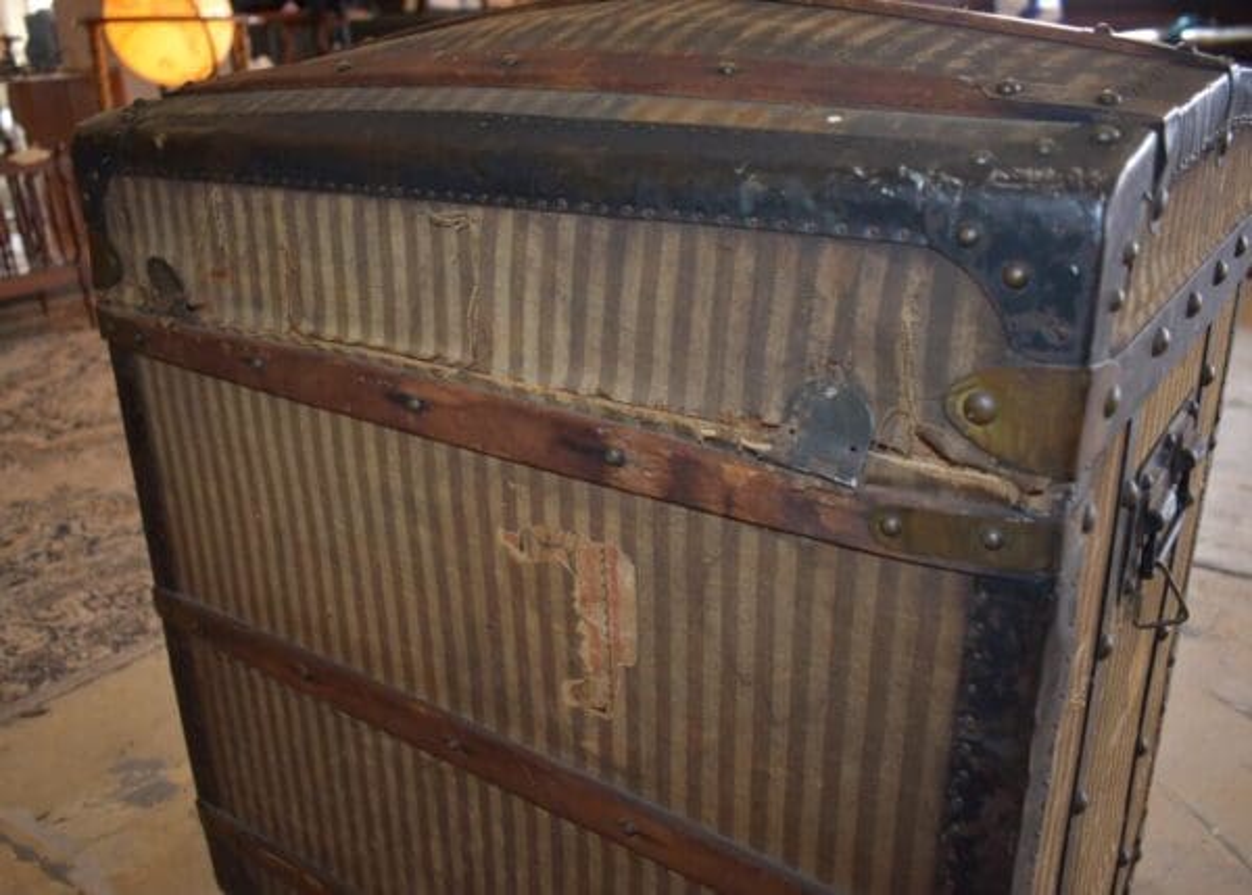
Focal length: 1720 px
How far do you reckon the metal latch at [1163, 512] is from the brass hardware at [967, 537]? About 208 mm, straight-line.
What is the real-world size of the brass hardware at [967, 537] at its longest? Looks like 89 mm.
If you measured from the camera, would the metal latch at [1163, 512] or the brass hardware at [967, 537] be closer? The brass hardware is the nearer one.
